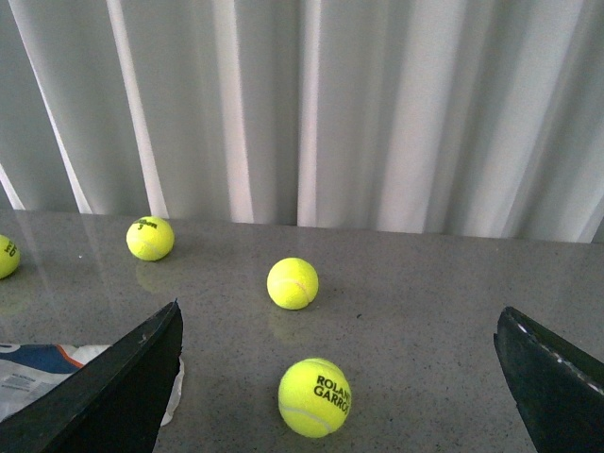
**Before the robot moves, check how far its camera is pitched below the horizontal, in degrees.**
29

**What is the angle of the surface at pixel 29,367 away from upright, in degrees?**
68

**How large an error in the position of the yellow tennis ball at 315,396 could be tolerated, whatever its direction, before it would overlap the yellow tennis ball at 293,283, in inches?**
5.0

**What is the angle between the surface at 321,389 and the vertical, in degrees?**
59

